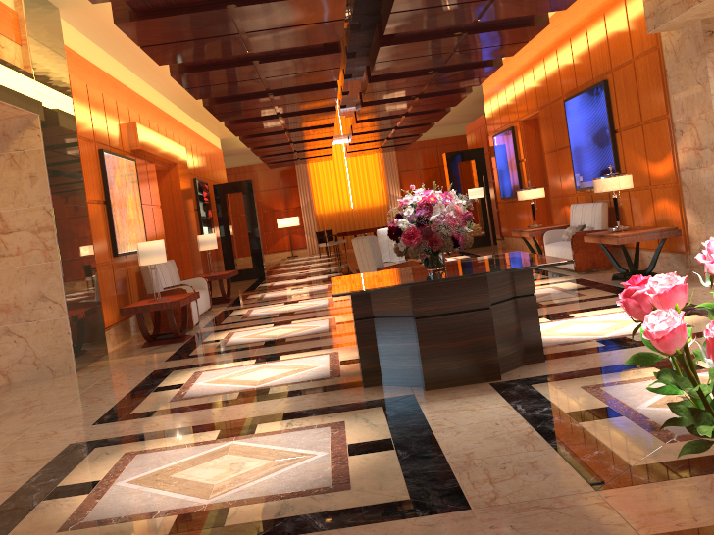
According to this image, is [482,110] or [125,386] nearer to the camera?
[125,386]

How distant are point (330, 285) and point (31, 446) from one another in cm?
1061

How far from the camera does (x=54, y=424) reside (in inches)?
256

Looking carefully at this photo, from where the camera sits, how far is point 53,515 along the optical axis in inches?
166

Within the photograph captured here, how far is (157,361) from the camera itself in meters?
9.20

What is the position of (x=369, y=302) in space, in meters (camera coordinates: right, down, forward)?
(0.09, 0.25, 6.23)

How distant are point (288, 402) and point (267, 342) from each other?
3.37 meters

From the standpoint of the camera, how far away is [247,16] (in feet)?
27.0

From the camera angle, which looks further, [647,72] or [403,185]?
[403,185]

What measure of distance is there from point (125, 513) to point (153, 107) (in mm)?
12892

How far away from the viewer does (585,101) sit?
1265 cm

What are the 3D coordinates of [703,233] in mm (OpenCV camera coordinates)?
(3804, -375, 9603)

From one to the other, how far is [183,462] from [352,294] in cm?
153

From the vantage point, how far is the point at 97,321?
33.3 ft

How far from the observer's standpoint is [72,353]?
9114mm

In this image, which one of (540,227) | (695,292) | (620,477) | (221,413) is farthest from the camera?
(540,227)

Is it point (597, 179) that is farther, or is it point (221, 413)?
point (597, 179)

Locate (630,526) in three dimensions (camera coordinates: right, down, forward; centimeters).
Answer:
(97, 92, 315)

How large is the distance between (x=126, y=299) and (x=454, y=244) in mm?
6780

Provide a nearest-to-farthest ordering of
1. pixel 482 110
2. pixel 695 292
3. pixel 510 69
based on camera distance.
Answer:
pixel 695 292, pixel 510 69, pixel 482 110

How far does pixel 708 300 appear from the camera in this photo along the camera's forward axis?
26.6 ft

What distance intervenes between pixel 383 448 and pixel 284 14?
5.16m

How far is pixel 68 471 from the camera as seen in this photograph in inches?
198
